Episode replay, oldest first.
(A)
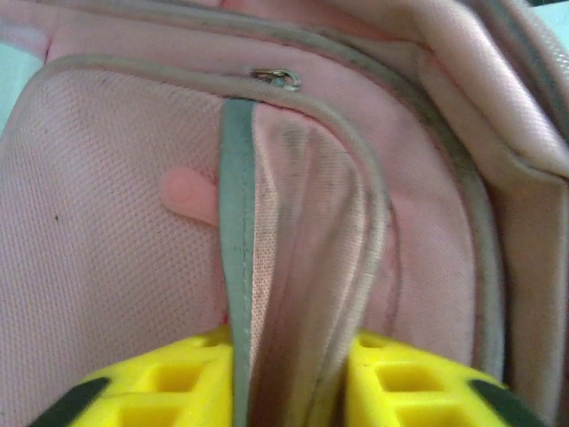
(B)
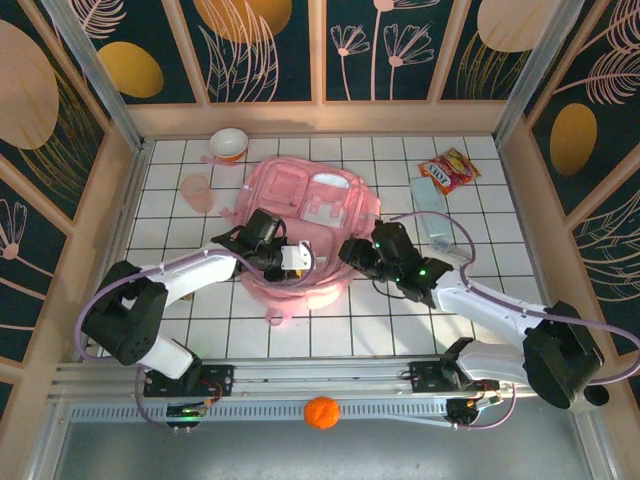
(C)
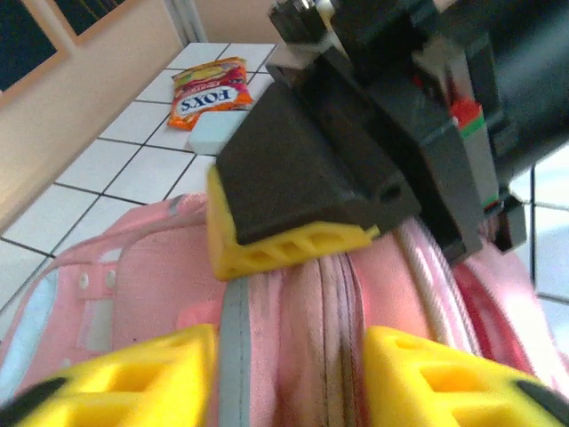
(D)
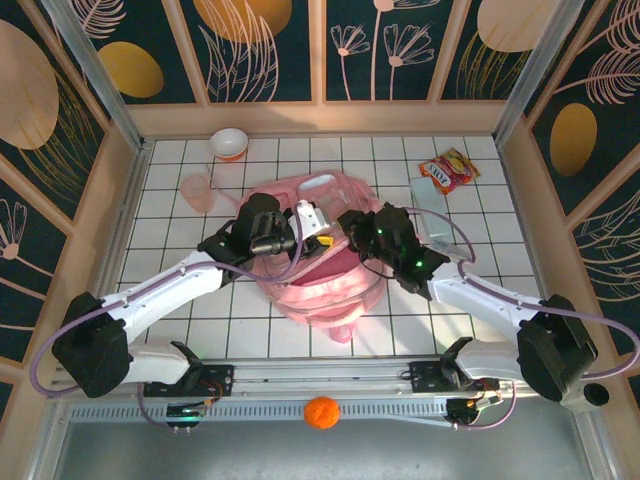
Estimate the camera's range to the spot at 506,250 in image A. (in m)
~0.088 m.
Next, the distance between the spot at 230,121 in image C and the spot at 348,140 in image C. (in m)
~0.411 m.
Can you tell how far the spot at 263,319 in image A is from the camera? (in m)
~0.084 m.
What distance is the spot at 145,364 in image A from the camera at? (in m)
~0.069 m.
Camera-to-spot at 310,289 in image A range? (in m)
~0.084 m.
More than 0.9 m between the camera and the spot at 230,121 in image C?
Nope.
